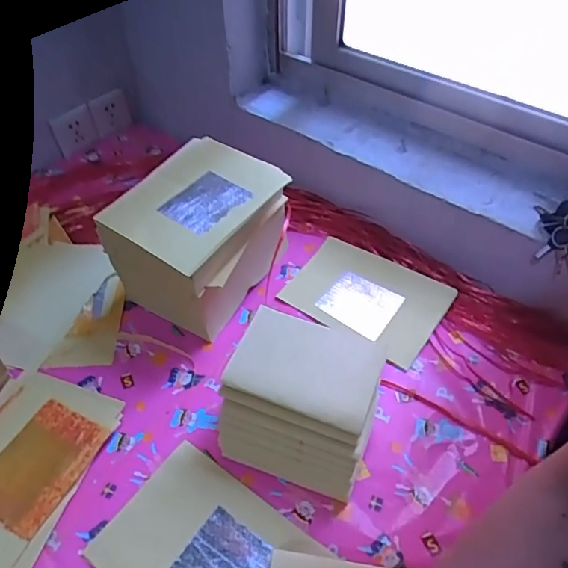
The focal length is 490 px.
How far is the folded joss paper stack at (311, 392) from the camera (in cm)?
57.6
